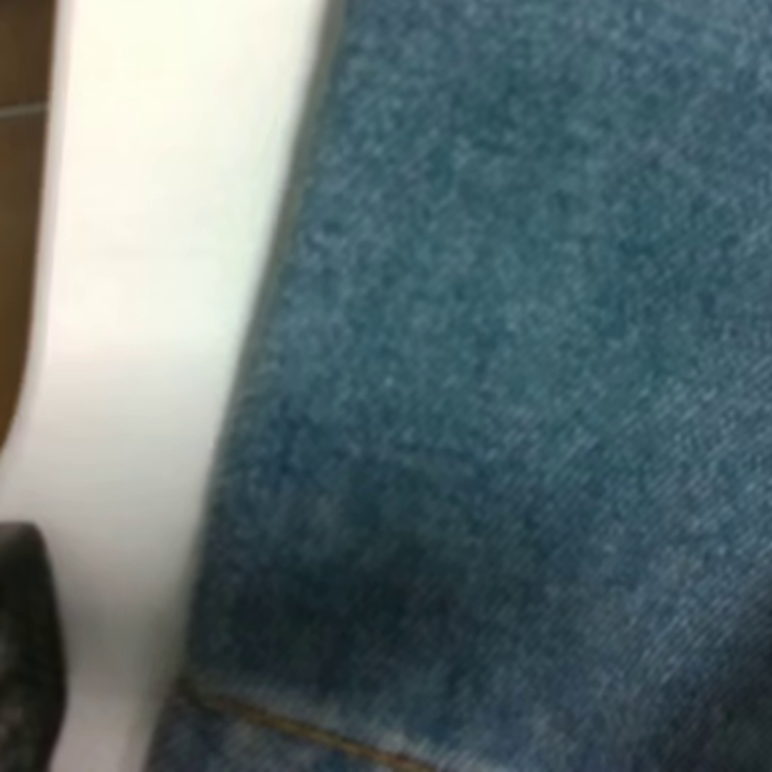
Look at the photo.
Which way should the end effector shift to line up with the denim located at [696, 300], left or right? Right.
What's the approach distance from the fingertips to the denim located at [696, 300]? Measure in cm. Roughly 1.4cm.
